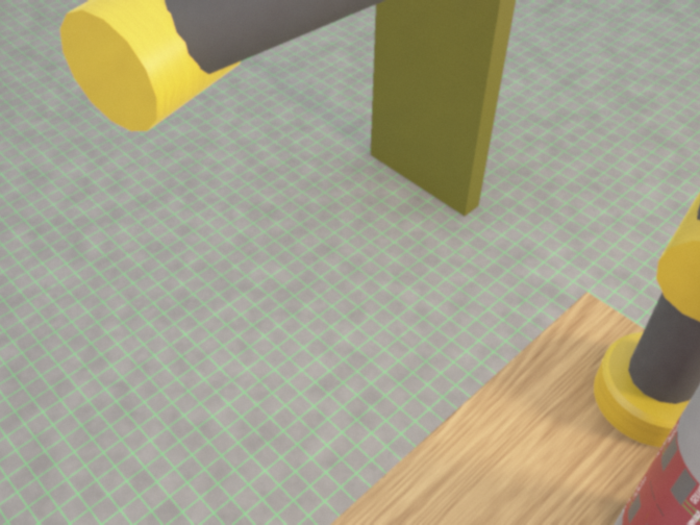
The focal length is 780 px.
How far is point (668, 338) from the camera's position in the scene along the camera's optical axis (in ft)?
1.75

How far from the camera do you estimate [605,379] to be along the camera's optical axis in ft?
1.94

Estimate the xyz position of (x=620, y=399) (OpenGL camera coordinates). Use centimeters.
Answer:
(19.7, -10.0, -57.7)

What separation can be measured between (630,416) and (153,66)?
0.42m

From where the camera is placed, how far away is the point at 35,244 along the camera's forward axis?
1.94m

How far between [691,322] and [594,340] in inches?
5.78

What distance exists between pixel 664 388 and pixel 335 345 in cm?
120.9

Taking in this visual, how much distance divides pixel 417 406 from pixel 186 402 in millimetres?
485

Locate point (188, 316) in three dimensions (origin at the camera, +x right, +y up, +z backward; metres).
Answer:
(-0.376, -0.124, -1.791)

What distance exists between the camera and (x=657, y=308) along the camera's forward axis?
0.54 m

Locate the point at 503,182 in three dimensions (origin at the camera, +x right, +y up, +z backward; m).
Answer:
(0.411, 0.214, -2.109)

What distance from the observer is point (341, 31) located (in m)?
2.61

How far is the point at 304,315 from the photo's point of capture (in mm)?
1797

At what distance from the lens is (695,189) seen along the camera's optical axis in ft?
6.88

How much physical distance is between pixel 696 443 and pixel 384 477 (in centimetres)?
23.3

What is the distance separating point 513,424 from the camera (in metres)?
0.60

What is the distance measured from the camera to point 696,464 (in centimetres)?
40.4

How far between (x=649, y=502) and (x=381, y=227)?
1.55 meters
